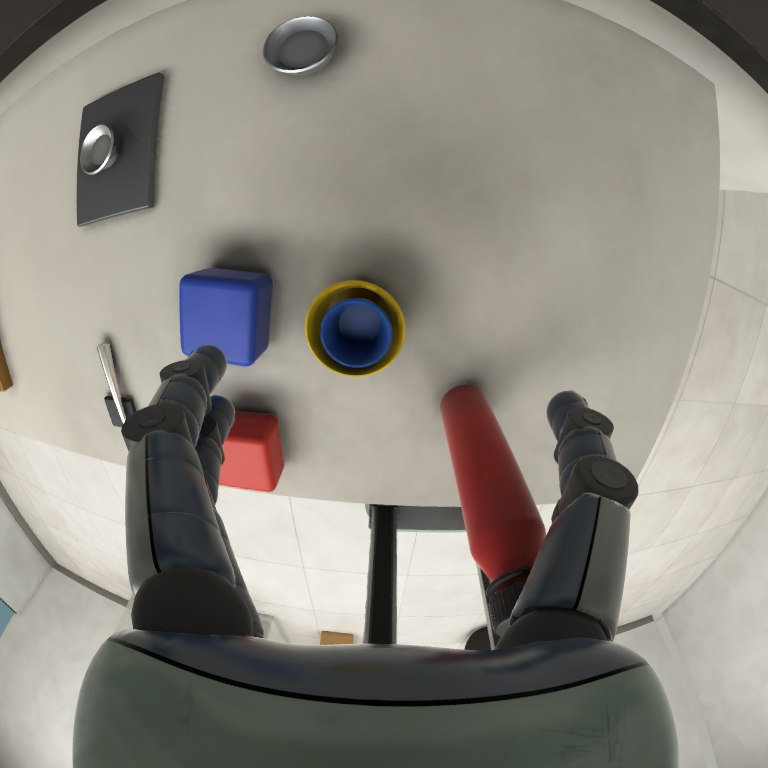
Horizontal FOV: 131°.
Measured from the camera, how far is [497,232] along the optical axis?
172mm

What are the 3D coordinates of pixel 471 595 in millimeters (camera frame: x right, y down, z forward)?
(561, 1356, 1812)

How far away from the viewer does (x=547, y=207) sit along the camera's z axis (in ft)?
0.533

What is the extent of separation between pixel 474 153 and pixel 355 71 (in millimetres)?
84

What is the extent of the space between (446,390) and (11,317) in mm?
444

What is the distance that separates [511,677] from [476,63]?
0.789 feet

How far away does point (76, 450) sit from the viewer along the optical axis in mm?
262

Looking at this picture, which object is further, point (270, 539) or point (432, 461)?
point (270, 539)

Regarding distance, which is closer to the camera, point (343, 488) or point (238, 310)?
point (238, 310)

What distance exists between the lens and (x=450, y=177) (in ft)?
0.522

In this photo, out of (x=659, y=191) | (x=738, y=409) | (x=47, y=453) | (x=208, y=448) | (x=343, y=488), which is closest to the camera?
(x=208, y=448)

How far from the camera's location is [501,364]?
0.208 m

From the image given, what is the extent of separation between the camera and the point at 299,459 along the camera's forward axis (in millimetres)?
246

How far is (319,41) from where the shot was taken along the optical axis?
0.114 metres

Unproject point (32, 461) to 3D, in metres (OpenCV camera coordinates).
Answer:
(-2.738, 0.604, 1.533)

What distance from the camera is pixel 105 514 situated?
1666 millimetres

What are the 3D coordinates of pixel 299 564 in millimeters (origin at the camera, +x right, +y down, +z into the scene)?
(-479, 1023, 1677)

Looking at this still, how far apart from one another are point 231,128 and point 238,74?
3.9cm

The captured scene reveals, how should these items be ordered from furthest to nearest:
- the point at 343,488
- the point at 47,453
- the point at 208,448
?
the point at 47,453 → the point at 343,488 → the point at 208,448

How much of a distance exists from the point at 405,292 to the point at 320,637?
3.009m

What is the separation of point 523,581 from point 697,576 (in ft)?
14.815

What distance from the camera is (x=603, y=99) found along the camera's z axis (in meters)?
0.124

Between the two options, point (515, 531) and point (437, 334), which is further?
point (437, 334)
